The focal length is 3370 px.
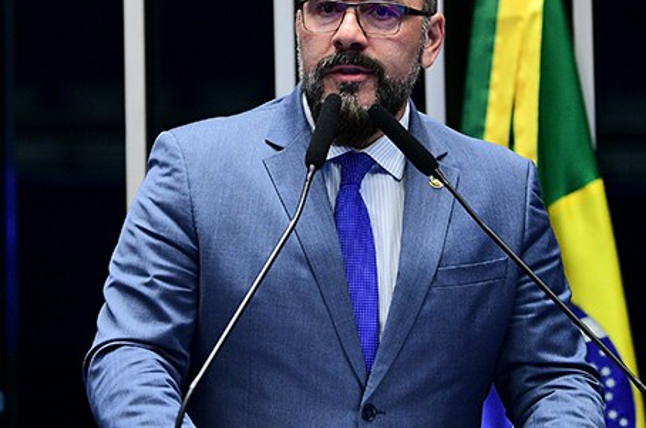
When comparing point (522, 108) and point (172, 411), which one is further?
point (522, 108)

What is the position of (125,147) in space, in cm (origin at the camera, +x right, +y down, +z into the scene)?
(-55, -19, 946)

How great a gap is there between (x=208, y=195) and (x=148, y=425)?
732 millimetres

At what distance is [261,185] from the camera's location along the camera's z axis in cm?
524

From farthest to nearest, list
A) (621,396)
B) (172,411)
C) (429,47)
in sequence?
(621,396)
(429,47)
(172,411)

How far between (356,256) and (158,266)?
0.32 meters

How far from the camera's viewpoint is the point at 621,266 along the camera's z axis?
9311 millimetres

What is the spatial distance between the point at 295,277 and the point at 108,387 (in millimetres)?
449

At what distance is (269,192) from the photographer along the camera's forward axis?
17.1 ft

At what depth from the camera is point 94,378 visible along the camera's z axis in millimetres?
4883

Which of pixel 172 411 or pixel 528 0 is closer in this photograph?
pixel 172 411

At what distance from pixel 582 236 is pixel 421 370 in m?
3.70

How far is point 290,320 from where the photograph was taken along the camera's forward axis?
5078mm

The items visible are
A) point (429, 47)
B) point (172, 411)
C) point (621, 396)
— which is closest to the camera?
point (172, 411)

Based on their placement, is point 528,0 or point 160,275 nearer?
point 160,275

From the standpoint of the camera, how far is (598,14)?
370 inches

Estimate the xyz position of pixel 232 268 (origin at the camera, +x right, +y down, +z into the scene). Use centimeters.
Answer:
(-14, 8, 510)

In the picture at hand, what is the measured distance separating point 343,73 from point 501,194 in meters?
0.46

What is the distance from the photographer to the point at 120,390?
471 centimetres

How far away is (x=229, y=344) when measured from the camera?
5.14 m

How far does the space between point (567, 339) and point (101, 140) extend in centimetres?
425

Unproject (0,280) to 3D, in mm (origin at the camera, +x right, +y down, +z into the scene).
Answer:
(-898, 186, 9418)

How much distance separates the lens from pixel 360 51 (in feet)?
16.8
